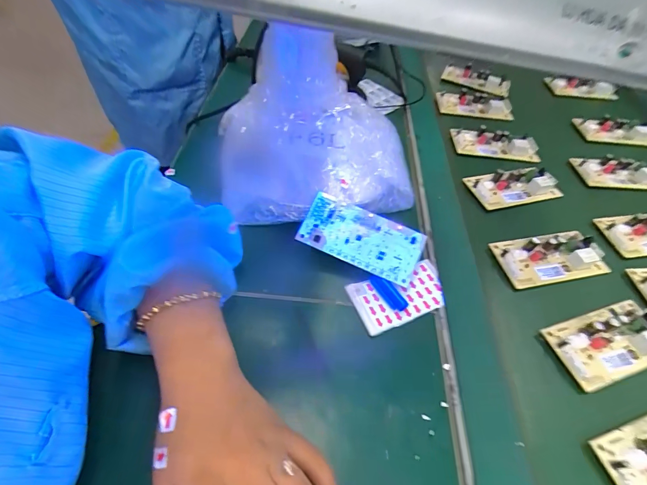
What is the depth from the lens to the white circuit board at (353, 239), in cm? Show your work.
Edge pixels: (305, 216), (417, 263)
Real span across the line of sight ≈ 11.6 cm
Span in the image = √((417 − 305)² + (263 − 216)²) = 121 px
Focal length ≈ 340 px
Distance from the camera = focal length × real span ÷ span in the image = 340 × 11.6 ÷ 121 = 32.6 cm
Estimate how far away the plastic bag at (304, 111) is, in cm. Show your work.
Edge pixels: (284, 22), (284, 223)
Real span across the line of sight ≈ 20.5 cm
Span in the image = 223 − 22 = 201 px
Distance from the camera = focal length × real span ÷ span in the image = 340 × 20.5 ÷ 201 = 34.7 cm
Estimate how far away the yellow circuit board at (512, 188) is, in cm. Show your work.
Edge pixels: (472, 194), (555, 178)
Real span across the line of sight ≈ 10.6 cm
Span in the image = √((555 − 472)² + (194 − 178)²) = 85 px
Distance from the camera = focal length × real span ÷ span in the image = 340 × 10.6 ÷ 85 = 42.4 cm
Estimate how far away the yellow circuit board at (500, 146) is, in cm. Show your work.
Edge pixels: (451, 137), (538, 147)
Real span across the line of sight ≈ 12.4 cm
Span in the image = √((538 − 451)² + (147 − 137)²) = 88 px
Distance from the camera = focal length × real span ÷ span in the image = 340 × 12.4 ÷ 88 = 47.9 cm
